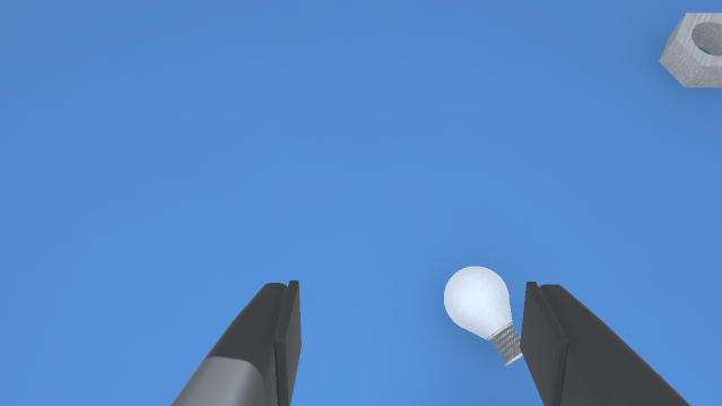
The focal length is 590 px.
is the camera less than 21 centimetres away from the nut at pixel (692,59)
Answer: No.
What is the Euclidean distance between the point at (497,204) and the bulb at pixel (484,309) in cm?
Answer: Around 6.0 centimetres.
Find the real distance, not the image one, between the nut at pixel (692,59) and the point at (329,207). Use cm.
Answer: Around 18.3 centimetres.
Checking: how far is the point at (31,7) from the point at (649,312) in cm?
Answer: Around 33.0 centimetres.
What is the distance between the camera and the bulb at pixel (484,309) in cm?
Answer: Around 21.8 centimetres.
